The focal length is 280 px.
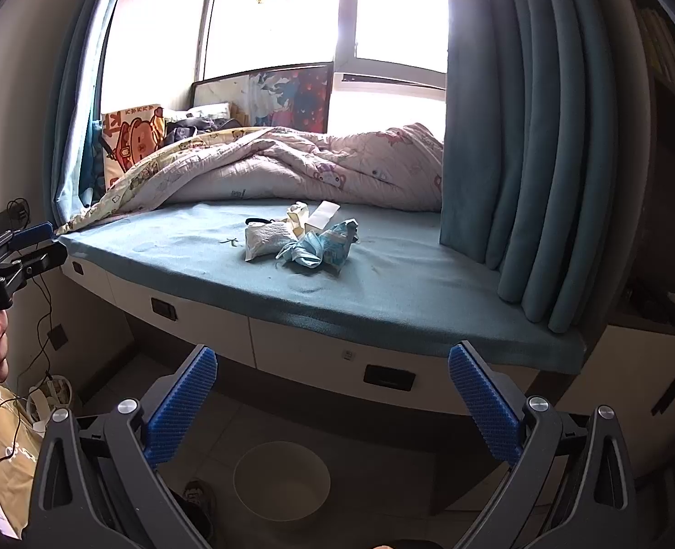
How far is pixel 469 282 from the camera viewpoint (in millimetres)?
436

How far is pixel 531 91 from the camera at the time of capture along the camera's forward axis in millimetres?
290

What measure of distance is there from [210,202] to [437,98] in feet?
3.035

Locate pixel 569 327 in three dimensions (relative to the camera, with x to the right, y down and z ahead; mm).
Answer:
(346, 82, 306)

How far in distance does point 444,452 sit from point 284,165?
3.525ft

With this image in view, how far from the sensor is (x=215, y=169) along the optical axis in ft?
2.592

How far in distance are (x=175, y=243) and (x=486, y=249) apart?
627mm

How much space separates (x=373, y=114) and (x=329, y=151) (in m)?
0.284

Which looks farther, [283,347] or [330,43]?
[330,43]

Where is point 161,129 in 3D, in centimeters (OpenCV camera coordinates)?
(-65.0, -53.3, 78.6)

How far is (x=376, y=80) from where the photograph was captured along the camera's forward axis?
3.029ft

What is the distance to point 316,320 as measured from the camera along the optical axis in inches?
13.87

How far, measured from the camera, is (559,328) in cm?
29.5

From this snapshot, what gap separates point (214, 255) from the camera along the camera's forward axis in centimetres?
47.1

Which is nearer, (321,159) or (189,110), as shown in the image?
(321,159)

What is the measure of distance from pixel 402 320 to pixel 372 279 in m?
0.104

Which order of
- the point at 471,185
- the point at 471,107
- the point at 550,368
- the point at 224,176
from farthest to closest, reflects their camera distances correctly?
the point at 224,176, the point at 471,185, the point at 471,107, the point at 550,368

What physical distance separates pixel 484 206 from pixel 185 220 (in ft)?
2.276

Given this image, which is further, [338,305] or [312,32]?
[312,32]

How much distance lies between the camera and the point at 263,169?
0.797 metres

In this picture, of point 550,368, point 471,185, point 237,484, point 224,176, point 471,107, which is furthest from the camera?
point 224,176

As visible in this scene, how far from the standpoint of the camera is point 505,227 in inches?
17.55

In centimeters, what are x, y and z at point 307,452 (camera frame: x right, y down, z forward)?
(-7.8, 46.8, 62.8)
